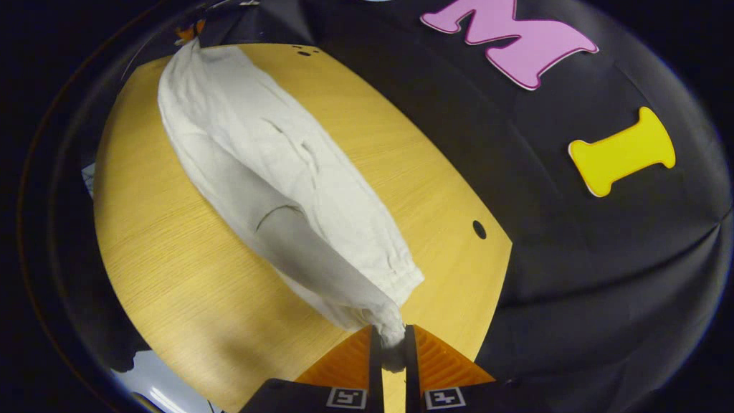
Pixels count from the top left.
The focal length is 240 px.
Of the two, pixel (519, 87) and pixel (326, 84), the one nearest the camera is pixel (519, 87).
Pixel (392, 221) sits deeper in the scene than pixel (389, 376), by 6 in.
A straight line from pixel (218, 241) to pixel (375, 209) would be 9 in long.
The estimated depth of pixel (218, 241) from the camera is 8 in.
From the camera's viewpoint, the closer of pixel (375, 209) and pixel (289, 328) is pixel (289, 328).
